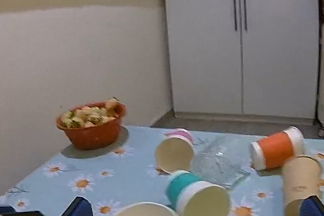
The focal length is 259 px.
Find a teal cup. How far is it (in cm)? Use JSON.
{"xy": [200, 200], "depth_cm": 32.3}
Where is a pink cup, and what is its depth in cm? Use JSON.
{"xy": [174, 150], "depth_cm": 47.4}
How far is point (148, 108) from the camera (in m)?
1.64
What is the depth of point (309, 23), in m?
1.42
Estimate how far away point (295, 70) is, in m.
1.57
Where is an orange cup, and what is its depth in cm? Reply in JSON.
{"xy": [277, 148], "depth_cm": 45.3}
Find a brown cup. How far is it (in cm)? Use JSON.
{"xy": [300, 187], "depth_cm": 33.6}
